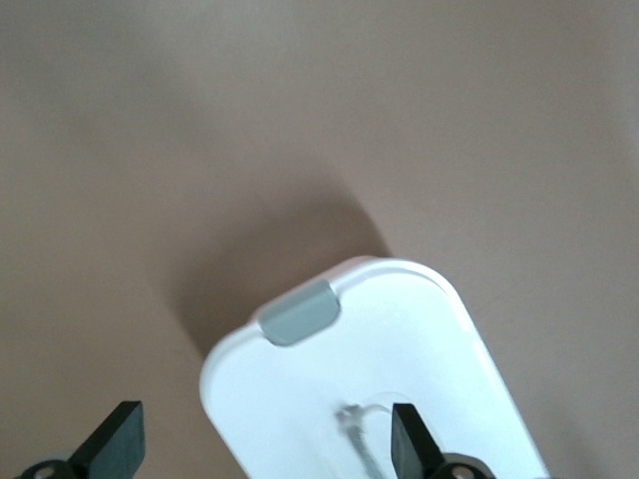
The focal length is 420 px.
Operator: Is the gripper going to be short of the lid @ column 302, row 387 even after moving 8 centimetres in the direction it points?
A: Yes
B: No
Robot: A
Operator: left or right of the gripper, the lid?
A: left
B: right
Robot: B
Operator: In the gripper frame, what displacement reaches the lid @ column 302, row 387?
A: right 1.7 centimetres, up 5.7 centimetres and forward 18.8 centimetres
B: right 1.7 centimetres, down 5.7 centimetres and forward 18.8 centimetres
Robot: B
